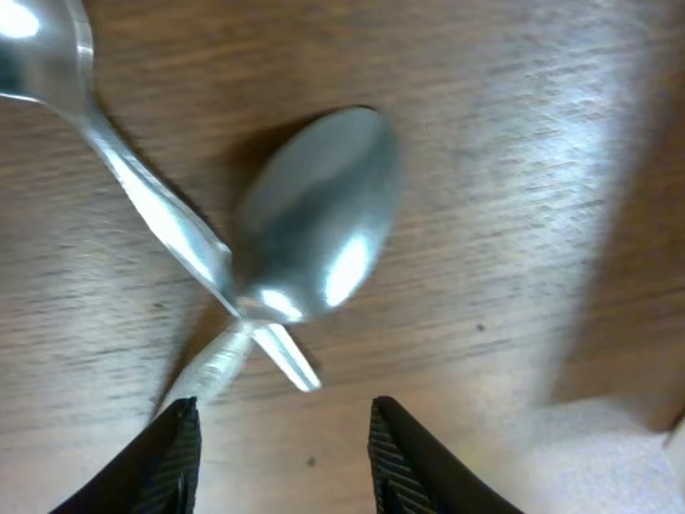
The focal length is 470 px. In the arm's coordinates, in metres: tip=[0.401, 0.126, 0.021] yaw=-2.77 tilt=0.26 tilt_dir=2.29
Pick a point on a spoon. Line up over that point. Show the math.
Spoon: pixel (317, 209)
Going straight down, the gripper lands at: (275, 317)
Gap right in the image ≈ 0.008 m
Gap up in the image ≈ 0.039 m
Image right, in the arm's axes = (cos(yaw), sin(yaw)) = (cos(-2.77), sin(-2.77)) = (-0.932, -0.363)
Image up, in the arm's axes = (-sin(yaw), cos(yaw)) = (0.363, -0.932)
Move = gap right × image right + gap up × image up = 0.008 × (-0.932, -0.363) + 0.039 × (0.363, -0.932) = (0.007, -0.039) m
Target = tip + move = (0.401, 0.126) + (0.007, -0.039) = (0.408, 0.087) m
Distance to move = √(0.007² + (-0.039)²) = 0.040 m
Lined up before moving (within 0.02 m)? 0.040 ≥ 0.02, so no
